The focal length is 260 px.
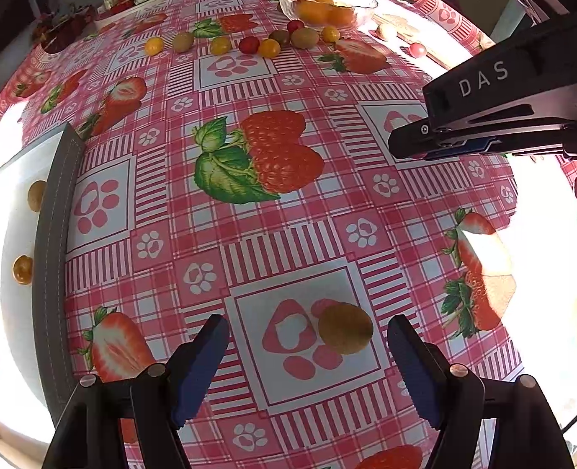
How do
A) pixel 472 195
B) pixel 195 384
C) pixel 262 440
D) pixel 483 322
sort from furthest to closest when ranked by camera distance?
pixel 472 195 → pixel 483 322 → pixel 262 440 → pixel 195 384

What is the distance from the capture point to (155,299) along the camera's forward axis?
13.2 cm

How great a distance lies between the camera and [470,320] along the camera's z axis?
0.424 feet

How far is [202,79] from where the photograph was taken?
0.652 ft

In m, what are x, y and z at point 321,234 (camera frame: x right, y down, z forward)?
(0.019, 0.000, 0.147)

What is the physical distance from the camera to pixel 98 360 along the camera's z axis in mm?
115

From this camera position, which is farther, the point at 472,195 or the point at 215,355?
the point at 472,195

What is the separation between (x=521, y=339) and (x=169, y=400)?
221mm

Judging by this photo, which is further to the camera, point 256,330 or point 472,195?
point 472,195

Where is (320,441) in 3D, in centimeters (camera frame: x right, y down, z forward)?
(1.5, 11.0, 10.5)

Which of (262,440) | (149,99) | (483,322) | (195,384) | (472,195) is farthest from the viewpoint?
(149,99)

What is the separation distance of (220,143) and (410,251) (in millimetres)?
144

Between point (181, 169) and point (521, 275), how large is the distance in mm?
268

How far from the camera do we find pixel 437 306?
0.435ft

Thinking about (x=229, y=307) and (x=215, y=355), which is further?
(x=229, y=307)

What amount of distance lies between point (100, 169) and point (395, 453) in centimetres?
28.4

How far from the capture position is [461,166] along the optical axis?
171 millimetres

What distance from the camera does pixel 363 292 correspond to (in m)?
0.136

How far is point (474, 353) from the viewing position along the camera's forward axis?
4.77 inches

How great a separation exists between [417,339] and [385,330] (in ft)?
0.151

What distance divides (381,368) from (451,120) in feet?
0.405

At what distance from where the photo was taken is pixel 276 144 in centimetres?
17.0

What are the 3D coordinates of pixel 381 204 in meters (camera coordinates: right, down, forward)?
(0.058, -0.019, 0.155)
